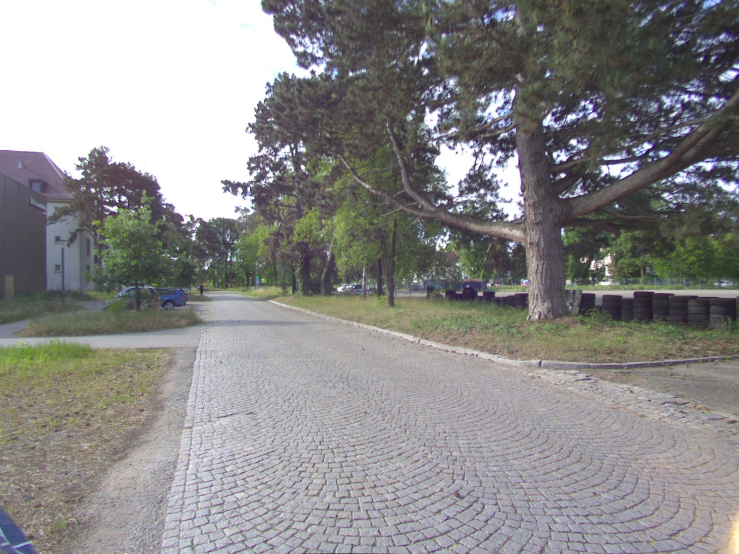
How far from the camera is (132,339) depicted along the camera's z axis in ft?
41.2

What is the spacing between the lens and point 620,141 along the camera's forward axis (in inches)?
263

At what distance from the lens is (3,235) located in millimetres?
35188

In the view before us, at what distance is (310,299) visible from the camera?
32.6 metres

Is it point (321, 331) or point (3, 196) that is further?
point (3, 196)

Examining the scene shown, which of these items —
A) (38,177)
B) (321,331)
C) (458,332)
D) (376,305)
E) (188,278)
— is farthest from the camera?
(38,177)

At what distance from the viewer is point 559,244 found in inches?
481

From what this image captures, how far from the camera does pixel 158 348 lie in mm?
10523

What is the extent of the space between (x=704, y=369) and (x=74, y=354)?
12029 millimetres

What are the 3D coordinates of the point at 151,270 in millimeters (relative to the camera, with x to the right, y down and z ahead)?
(-9501, -256, 19701)

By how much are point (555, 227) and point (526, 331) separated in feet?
10.6

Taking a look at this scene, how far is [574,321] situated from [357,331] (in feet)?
20.5

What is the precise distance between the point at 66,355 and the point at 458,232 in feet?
52.6

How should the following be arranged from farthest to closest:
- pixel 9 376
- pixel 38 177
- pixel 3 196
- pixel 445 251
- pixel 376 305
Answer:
pixel 38 177 > pixel 3 196 > pixel 445 251 > pixel 376 305 > pixel 9 376

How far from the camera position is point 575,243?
1827cm

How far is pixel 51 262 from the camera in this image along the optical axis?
54604 millimetres

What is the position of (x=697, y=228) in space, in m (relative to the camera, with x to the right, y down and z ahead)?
(7.22, -1.04, 10.49)

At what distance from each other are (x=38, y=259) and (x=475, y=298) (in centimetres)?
4150

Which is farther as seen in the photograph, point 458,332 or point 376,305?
point 376,305

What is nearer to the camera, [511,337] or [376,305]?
[511,337]

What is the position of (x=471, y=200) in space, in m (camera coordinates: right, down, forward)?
(4.21, -3.09, 19.28)

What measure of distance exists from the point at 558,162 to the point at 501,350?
18.6 ft

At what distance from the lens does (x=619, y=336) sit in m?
9.50
